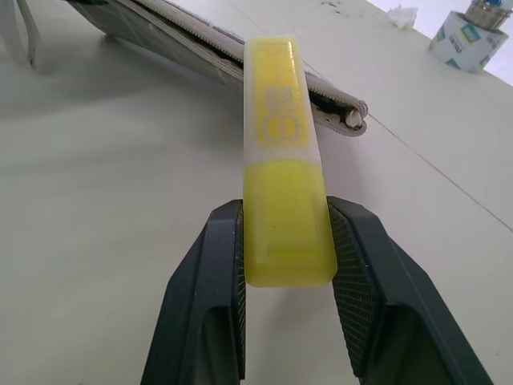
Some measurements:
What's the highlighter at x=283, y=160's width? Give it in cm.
2.4
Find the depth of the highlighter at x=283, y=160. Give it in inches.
4.0
